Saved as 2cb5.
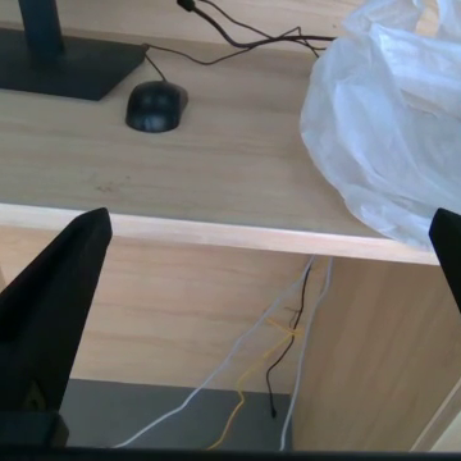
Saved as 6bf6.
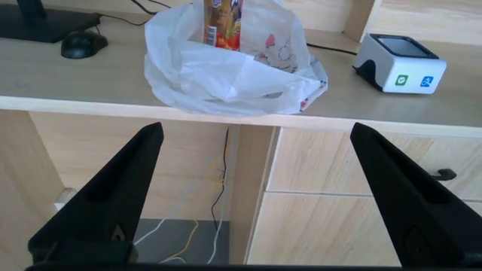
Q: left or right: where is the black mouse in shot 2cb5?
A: left
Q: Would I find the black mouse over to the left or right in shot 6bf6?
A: left
